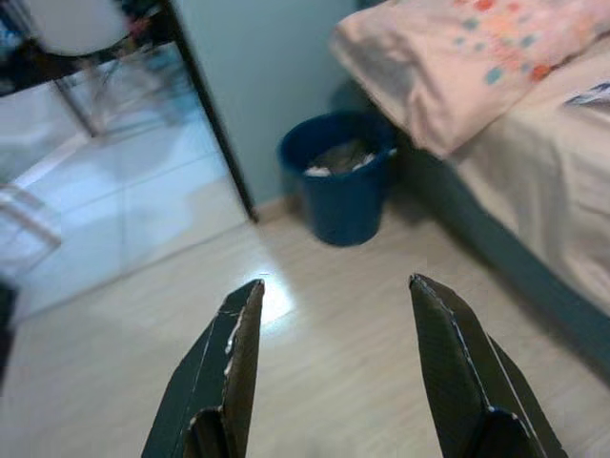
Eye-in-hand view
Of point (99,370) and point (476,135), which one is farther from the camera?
point (99,370)
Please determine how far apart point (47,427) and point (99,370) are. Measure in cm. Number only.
14.9
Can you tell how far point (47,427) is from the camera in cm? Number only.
87.8
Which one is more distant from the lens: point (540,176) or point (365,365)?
point (365,365)
